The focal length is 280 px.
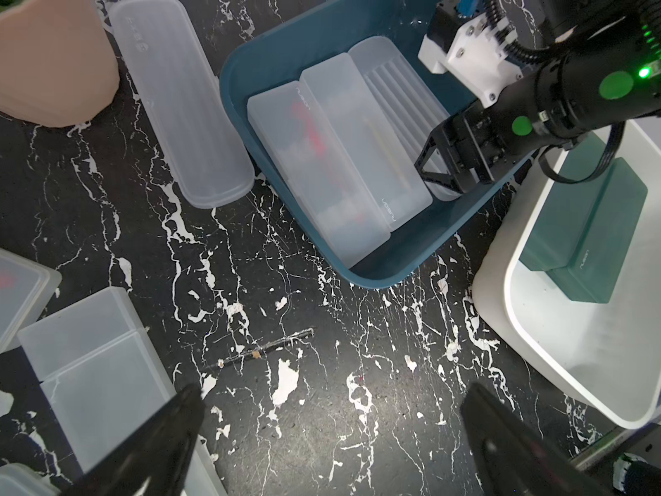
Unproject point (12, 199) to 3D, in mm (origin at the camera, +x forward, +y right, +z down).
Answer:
(249, -280, -40)

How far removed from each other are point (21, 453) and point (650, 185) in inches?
31.05

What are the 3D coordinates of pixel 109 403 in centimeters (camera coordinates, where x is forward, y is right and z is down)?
(23.0, -17.9, 11.8)

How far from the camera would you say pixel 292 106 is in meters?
0.297

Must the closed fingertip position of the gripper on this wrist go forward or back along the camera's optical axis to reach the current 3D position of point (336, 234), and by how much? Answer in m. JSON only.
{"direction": "forward", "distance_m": 0.195}

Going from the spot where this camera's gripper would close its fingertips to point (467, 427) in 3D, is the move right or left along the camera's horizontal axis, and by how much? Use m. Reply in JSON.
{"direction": "right", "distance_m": 0.042}

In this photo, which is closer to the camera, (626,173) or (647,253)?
(626,173)

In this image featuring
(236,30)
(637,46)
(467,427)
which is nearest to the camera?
(467,427)

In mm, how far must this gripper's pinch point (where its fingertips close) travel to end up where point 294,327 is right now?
204

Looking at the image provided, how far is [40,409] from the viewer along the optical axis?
0.238 metres

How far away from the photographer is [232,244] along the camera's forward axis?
29.0 cm

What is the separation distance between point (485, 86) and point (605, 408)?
0.338 meters

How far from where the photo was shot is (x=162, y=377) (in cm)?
24.9

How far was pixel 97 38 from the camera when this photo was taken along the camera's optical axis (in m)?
0.226

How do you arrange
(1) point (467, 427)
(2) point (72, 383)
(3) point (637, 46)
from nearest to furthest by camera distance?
(1) point (467, 427), (3) point (637, 46), (2) point (72, 383)

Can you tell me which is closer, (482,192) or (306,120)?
(482,192)

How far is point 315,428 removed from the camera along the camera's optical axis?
0.940 ft

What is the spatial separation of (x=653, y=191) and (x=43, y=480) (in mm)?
785

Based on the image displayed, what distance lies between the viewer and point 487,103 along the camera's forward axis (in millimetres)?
230

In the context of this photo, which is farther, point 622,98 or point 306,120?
point 306,120

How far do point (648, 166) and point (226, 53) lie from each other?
593 millimetres

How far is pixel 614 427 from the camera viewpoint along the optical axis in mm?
388

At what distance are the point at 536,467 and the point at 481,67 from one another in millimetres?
265

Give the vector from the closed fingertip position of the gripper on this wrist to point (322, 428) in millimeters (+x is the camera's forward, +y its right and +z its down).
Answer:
(192, -10, 125)

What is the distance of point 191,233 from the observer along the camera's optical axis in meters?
0.282

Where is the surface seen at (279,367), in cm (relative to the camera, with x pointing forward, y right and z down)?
(28.5, -5.2, 11.3)

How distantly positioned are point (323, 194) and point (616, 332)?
441 millimetres
